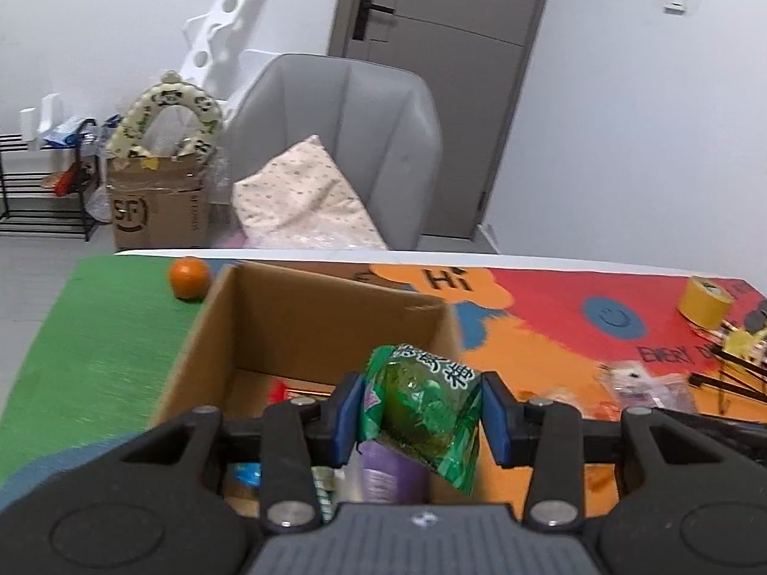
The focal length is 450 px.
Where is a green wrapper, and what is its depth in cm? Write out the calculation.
Location: (422, 401)
Opposite edges: (364, 393), (477, 433)
Size in the image = sqrt((477 - 364)^2 + (433 - 393)^2) = 120 px
Actual size ≈ 3.7 cm
Depth = focal length * actual size / size in the image = 450 * 3.7 / 120 = 13.9 cm
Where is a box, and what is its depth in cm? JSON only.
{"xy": [157, 197], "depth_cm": 144.0}
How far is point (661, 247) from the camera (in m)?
1.141
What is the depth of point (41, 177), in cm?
143.1
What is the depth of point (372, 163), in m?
1.021
